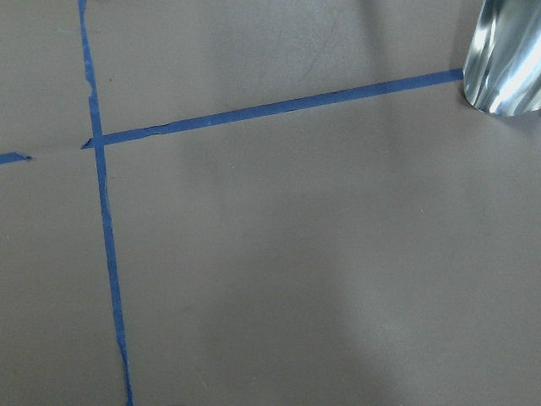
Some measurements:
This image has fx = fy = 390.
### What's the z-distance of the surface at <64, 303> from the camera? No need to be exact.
38 cm

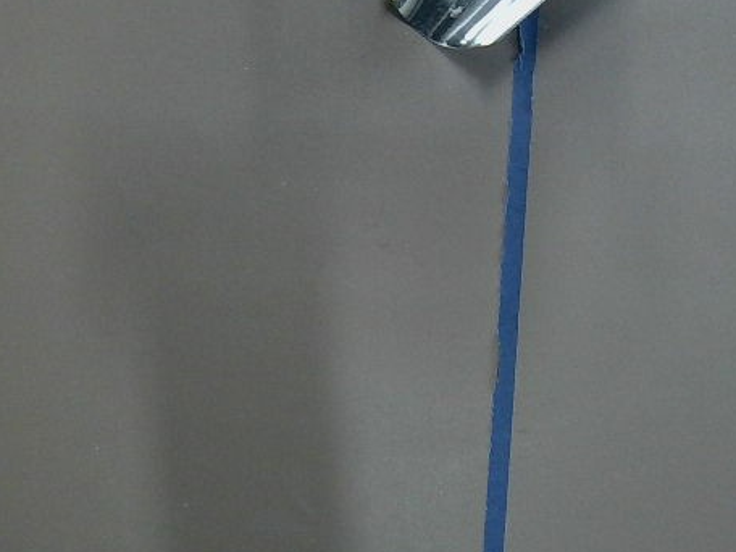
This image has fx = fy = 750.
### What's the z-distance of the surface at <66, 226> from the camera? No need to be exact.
37 cm

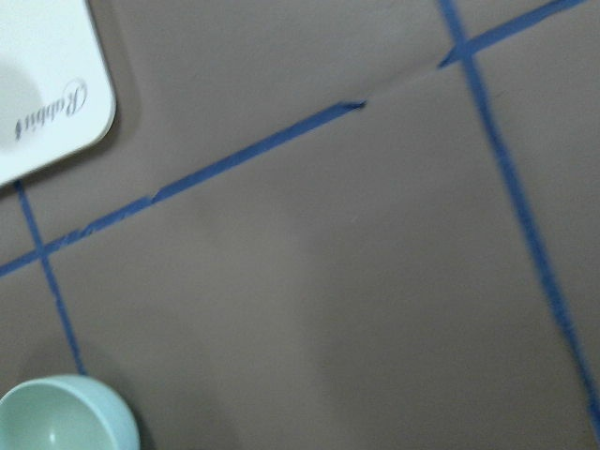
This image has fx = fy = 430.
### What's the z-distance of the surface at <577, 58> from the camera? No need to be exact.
28 cm

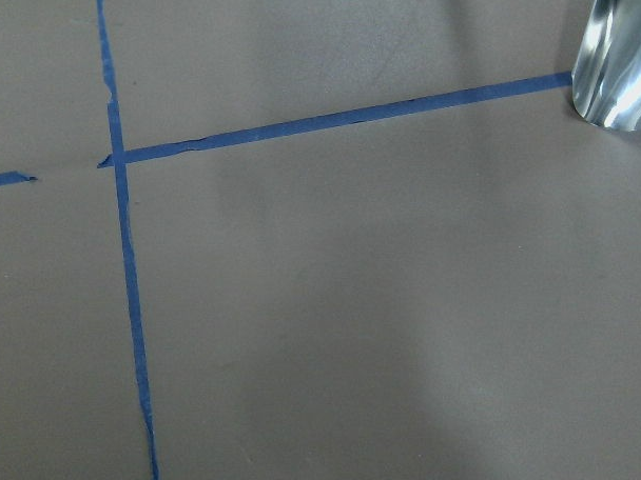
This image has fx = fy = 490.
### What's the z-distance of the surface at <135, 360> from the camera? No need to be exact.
38 cm

